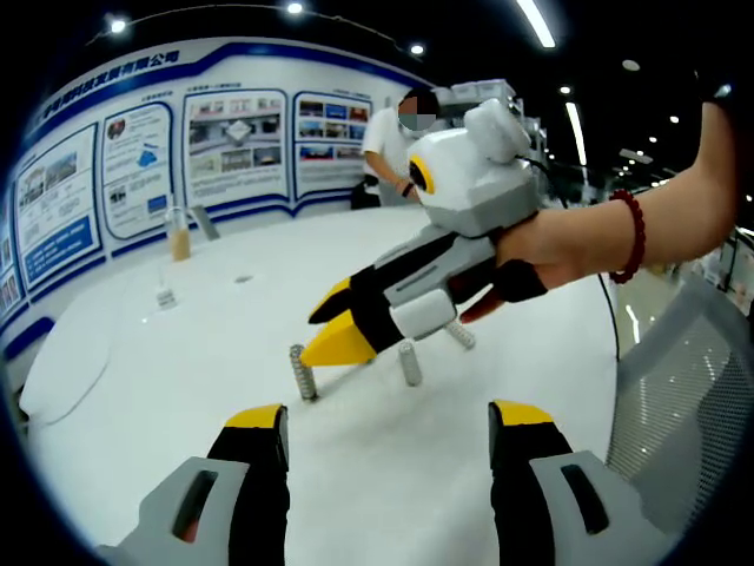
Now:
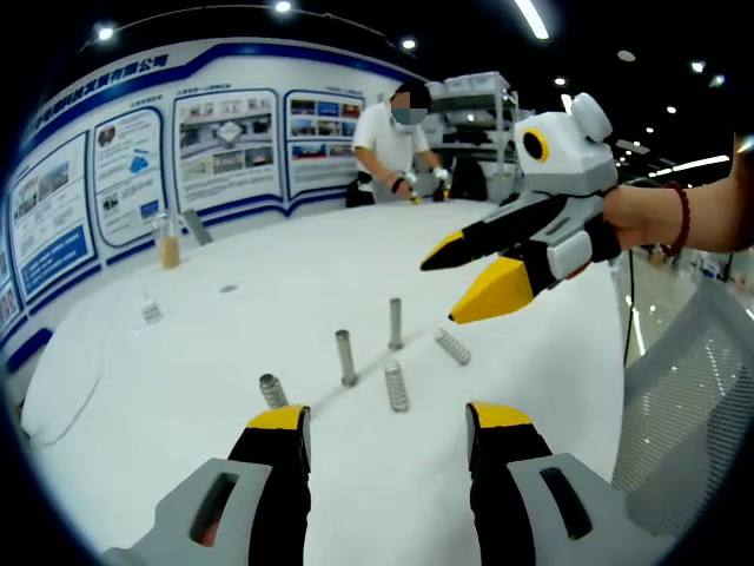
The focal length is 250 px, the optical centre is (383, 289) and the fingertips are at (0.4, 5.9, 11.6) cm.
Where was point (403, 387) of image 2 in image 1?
[416, 364]
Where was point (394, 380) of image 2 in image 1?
[407, 358]
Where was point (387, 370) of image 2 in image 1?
[400, 350]
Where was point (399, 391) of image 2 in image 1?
[413, 368]
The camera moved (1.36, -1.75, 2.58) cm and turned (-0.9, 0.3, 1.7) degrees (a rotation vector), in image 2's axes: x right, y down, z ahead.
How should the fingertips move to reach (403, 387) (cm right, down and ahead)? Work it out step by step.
Same point in image 1: (416, 364)
Lens distortion: too large to triangulate
Depth ≈ 20.9 cm
Right of the camera ≈ 1.8 cm
Down from the camera ≈ 8.7 cm
From the fingertips = (right, down, depth) - fingertips = (1.8, 8.7, 20.9) - (0.4, 5.9, 11.6) = (1.4, 2.8, 9.3) cm
Is that point where the fingertips would close? no
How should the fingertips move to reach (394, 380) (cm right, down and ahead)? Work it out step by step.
Same point in image 1: (407, 358)
Lens distortion: small
With the camera's turn undone = (407, 358) rotated by (0.9, -0.3, -1.7) degrees = (408, 353)
Shift in y = 353 - 380 = -27 px
Pixels from centre = 353 - 289 = 64 px
Depth = (focal length · move down - pixels from centre · move ahead) / shift = (250 · (-1.75) - 64 · 2.58) / (-27) = (-437.5 - 165.12) / (-27) = -602.62 / (-27) = 22.3 cm
Right of the camera ≈ 1.0 cm
Down from the camera ≈ 8.5 cm
From the fingertips = (right, down, depth) - fingertips = (1.0, 8.5, 22.3) - (0.4, 5.9, 11.6) = (0.6, 2.6, 10.7) cm
Is that point where the fingertips would close? no
